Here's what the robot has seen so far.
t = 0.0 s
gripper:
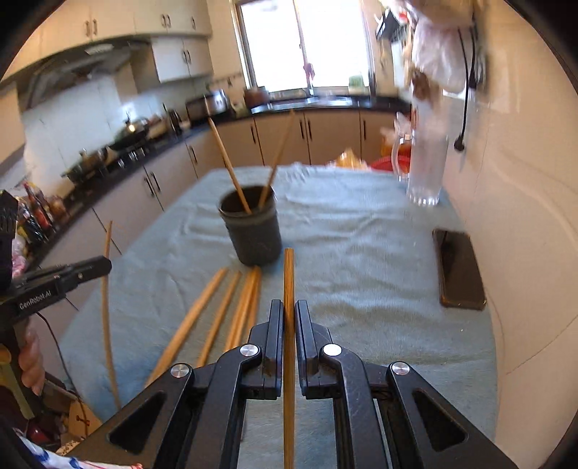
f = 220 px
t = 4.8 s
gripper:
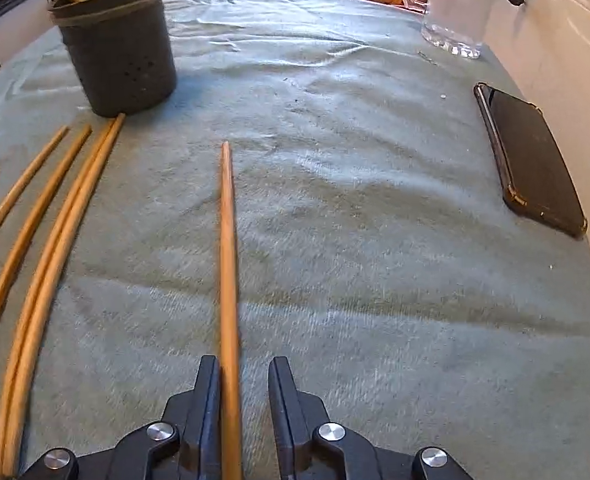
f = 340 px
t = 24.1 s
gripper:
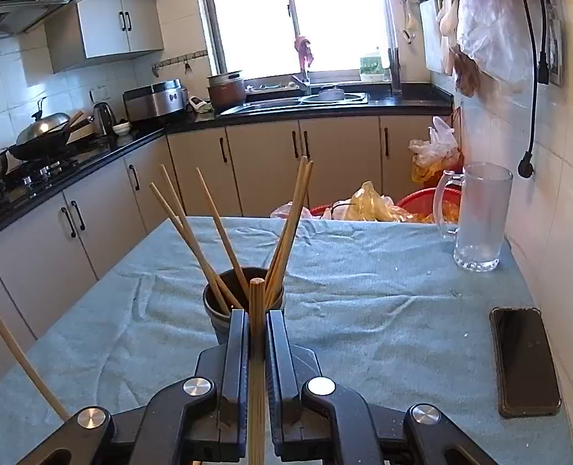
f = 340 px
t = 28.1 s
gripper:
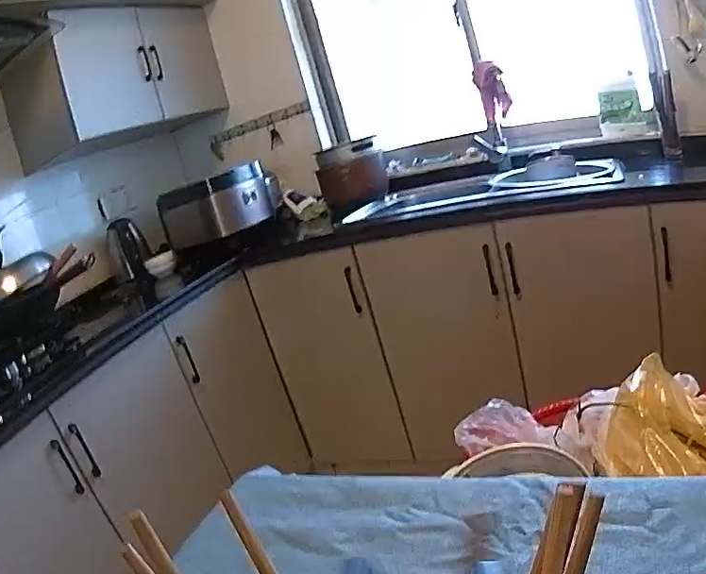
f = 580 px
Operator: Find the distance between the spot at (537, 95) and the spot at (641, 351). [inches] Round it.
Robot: 37 inches
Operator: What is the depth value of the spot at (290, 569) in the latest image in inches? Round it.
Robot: 17 inches
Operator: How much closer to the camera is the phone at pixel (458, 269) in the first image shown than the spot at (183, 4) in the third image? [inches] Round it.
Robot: 59 inches
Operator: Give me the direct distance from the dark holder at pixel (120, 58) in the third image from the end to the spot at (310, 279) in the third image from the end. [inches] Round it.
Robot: 7 inches
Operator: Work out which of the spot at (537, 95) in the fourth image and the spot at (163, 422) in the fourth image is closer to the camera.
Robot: The spot at (163, 422) in the fourth image
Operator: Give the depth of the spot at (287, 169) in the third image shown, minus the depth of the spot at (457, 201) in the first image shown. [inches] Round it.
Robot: 43 inches
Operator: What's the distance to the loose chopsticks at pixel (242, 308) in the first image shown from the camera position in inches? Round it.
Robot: 11 inches
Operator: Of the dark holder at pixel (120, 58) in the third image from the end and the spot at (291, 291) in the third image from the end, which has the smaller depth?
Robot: The spot at (291, 291) in the third image from the end
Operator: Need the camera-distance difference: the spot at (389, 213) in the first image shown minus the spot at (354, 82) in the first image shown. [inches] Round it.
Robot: -40 inches
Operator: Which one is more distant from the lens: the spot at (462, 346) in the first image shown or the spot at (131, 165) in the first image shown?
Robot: The spot at (131, 165) in the first image shown
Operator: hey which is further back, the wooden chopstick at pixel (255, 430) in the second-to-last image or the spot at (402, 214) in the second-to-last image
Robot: The spot at (402, 214) in the second-to-last image
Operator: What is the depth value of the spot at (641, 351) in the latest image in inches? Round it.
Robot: 50 inches
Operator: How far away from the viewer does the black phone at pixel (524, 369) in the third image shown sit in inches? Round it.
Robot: 11 inches
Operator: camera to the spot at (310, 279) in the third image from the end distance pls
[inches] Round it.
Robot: 6 inches
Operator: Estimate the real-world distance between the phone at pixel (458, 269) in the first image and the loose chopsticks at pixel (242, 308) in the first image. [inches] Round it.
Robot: 13 inches
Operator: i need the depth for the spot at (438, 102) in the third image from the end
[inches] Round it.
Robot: 10 inches
